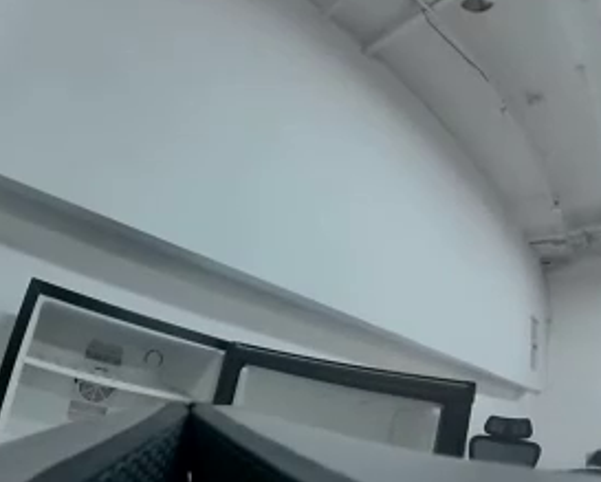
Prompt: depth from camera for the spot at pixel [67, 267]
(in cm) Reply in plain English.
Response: Seen from the camera, the spot at pixel [67, 267] lies at a depth of 79.4 cm.

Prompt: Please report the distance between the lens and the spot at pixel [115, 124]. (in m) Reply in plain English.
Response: The spot at pixel [115, 124] sits 0.848 m from the camera.

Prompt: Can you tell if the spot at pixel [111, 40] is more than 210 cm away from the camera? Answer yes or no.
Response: no

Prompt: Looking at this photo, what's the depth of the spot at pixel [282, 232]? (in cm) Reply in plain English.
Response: From the lens, the spot at pixel [282, 232] is about 123.9 cm away.

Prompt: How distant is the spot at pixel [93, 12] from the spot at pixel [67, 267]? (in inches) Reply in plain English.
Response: Straight-line distance, the spot at pixel [67, 267] to the spot at pixel [93, 12]: 35.0 in.

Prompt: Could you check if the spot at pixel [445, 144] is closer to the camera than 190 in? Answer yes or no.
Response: yes

